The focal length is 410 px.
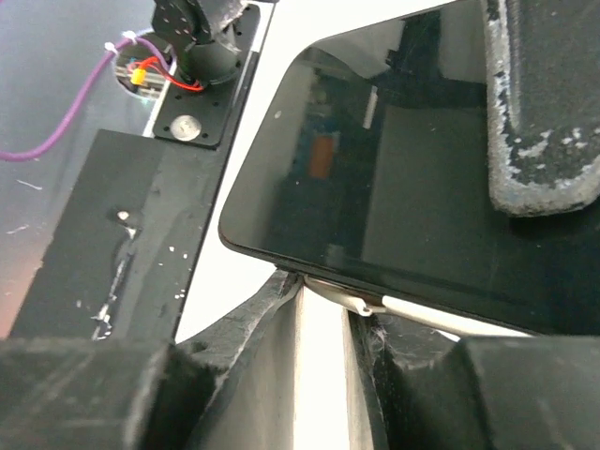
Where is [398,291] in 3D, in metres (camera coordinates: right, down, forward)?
(0.017, 0.011, 0.069)

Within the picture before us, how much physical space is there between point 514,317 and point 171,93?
45.1 cm

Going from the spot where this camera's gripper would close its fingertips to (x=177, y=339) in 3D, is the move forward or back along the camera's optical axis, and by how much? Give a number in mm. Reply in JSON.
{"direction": "forward", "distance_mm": 210}

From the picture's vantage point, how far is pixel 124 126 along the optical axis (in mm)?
435

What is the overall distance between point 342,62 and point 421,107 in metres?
0.032

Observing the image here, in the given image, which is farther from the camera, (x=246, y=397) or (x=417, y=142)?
(x=417, y=142)

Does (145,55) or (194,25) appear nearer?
(194,25)

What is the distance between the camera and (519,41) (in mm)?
62

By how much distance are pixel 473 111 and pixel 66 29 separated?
0.542m

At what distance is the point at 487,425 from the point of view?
0.029m

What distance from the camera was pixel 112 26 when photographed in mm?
483

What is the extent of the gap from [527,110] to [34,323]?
414 mm

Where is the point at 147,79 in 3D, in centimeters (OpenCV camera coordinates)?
(-16.3, -15.7, 45.0)

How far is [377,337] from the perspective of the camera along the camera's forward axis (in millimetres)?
81

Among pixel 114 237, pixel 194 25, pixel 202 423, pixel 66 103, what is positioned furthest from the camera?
pixel 66 103

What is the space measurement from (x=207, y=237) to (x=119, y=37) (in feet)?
0.876

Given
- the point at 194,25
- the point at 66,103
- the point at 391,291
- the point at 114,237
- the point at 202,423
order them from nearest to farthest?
the point at 202,423, the point at 391,291, the point at 194,25, the point at 114,237, the point at 66,103

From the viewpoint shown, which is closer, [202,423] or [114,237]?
[202,423]

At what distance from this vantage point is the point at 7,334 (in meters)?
0.361

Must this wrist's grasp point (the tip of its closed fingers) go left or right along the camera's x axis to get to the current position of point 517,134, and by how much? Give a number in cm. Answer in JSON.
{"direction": "right", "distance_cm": 2.4}

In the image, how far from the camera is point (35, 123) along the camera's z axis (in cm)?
43.6

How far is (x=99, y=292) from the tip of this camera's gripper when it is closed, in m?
0.293

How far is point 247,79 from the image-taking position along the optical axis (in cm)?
46.0

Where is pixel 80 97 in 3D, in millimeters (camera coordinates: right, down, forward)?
(-231, -134, 444)

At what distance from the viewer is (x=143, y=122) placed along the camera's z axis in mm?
437

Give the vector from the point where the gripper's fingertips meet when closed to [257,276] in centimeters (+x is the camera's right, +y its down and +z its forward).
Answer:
(-4.7, 2.9, 23.2)

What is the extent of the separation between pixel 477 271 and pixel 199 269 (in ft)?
1.132
